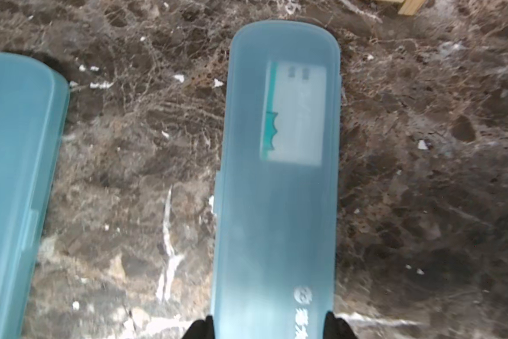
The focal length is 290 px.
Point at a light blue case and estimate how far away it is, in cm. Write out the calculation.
Position in the image: (276, 185)
Opposite edges: (214, 206), (336, 210)
Apparent size = sqrt((336 - 214)**2 + (210 - 206)**2) = 122 px
Actual size ~ 7.9 cm
Depth = focal length * actual size / apparent size = 290 * 7.9 / 122 = 18.8 cm
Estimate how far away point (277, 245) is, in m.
0.183
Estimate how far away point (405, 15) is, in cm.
20.8
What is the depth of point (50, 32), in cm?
22.4
